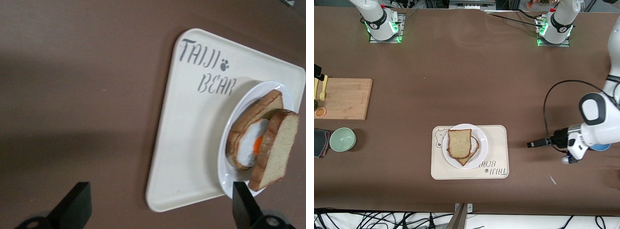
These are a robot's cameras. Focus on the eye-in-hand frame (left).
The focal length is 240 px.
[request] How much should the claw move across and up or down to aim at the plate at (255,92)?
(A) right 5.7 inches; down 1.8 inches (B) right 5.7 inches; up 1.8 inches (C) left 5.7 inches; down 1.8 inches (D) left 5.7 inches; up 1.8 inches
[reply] (B) right 5.7 inches; up 1.8 inches
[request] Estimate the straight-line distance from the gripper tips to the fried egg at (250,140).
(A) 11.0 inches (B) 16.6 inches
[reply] (A) 11.0 inches
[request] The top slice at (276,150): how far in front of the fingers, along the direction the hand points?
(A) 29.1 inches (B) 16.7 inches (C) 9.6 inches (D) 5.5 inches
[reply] (C) 9.6 inches
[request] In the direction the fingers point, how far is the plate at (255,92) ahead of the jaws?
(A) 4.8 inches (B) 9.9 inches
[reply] (B) 9.9 inches
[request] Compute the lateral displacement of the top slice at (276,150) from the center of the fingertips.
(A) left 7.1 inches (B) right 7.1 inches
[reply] (B) right 7.1 inches
